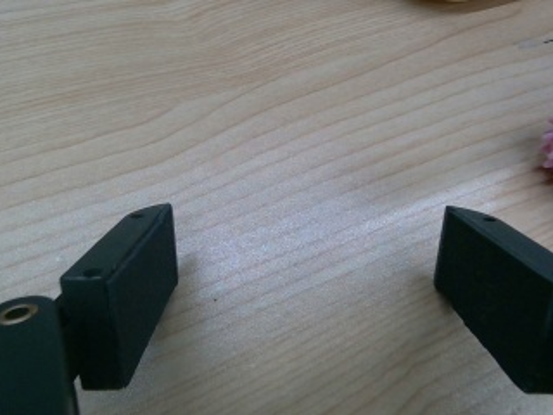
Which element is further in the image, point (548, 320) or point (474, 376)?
point (474, 376)

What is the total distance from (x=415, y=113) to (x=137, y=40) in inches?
4.50

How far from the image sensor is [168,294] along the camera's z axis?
0.09m

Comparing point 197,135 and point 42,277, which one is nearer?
point 42,277

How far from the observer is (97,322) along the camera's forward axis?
6.2 cm

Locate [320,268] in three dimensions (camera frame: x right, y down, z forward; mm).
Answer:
(13, 18, 109)

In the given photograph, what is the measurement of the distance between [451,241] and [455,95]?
79 millimetres

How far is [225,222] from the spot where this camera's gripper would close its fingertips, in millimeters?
24

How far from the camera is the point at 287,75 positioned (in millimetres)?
145

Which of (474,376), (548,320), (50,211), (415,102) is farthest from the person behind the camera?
(415,102)

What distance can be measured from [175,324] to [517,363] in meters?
0.08

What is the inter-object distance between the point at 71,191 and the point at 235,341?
2.82 inches

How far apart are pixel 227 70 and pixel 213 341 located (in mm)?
101

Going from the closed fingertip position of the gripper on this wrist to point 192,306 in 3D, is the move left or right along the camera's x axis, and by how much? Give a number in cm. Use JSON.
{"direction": "left", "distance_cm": 3.1}

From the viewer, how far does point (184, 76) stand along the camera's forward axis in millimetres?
144

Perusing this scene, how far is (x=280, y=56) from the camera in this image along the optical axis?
150 mm

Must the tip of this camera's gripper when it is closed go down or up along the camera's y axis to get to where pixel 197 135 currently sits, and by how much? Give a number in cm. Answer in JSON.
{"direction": "up", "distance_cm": 3.3}

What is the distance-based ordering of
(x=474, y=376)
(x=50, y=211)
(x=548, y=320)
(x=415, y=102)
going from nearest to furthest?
(x=548, y=320), (x=474, y=376), (x=50, y=211), (x=415, y=102)

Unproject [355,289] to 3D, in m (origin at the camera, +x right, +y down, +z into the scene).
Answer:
(0.022, 0.023, 0.106)

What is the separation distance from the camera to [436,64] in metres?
0.15

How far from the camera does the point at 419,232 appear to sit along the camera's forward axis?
0.12 meters

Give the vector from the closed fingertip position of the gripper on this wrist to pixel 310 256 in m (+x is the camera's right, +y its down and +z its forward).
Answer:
(0.002, 0.007, -0.003)

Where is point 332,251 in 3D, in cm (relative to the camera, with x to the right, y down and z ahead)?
(1.7, 1.3, 11.1)

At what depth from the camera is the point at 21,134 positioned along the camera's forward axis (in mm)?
131

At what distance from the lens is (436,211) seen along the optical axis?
0.12m

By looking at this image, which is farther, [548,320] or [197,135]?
[197,135]
